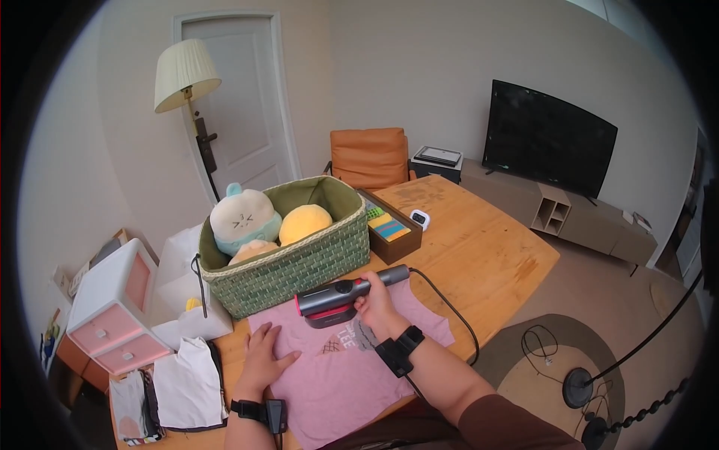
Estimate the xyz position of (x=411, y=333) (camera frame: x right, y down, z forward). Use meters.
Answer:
(0.075, 0.168, 0.371)

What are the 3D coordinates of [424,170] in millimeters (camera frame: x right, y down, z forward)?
(414, -484, 1615)

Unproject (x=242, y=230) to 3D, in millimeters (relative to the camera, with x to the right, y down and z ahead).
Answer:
(-324, -14, 528)

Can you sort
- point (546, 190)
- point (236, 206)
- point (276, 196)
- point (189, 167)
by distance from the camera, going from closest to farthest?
point (236, 206), point (276, 196), point (189, 167), point (546, 190)

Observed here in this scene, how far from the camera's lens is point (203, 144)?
1.12m

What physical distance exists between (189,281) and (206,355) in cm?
19.7

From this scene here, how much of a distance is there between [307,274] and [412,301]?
0.811 feet

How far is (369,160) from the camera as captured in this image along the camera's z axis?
1578 mm

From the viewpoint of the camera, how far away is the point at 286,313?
0.49 metres

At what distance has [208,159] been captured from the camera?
1.21 meters

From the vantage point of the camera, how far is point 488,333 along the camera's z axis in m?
0.43

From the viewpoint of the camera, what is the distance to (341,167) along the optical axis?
1.61m

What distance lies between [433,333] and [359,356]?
6.26 inches

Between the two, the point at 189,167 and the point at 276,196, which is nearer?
the point at 276,196

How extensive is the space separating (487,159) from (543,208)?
1.945 feet

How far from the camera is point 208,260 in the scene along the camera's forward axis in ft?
1.41

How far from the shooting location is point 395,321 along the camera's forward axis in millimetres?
393

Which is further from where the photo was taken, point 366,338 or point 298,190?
point 298,190

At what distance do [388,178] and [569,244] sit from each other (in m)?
1.54

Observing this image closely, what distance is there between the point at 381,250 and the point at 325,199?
26.9cm

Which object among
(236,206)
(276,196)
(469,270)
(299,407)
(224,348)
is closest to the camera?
(299,407)

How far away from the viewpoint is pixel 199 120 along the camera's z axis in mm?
1051
